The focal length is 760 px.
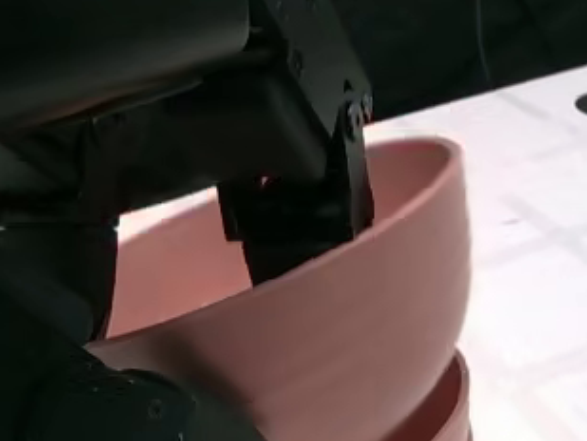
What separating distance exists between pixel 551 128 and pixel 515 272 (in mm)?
186

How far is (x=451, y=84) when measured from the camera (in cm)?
89.7

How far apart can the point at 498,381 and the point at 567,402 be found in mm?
29

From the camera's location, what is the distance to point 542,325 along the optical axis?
353mm

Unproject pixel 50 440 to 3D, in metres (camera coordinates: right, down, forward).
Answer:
(-0.032, 0.029, 0.096)

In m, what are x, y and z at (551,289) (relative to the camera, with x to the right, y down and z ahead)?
(0.127, 0.035, 0.376)

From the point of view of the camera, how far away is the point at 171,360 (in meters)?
0.131

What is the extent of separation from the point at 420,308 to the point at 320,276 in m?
0.029

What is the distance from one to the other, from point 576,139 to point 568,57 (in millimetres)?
454

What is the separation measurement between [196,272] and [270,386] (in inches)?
4.40

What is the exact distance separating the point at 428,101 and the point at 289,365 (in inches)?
31.29

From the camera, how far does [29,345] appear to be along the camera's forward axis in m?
0.096

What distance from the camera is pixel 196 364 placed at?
0.132 meters

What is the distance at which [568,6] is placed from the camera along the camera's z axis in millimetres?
901

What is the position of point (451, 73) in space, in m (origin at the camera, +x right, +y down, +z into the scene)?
(0.182, -0.171, 0.890)

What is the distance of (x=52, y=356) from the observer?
0.323 ft

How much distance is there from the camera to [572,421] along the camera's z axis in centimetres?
29.9

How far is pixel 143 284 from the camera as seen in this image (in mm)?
231
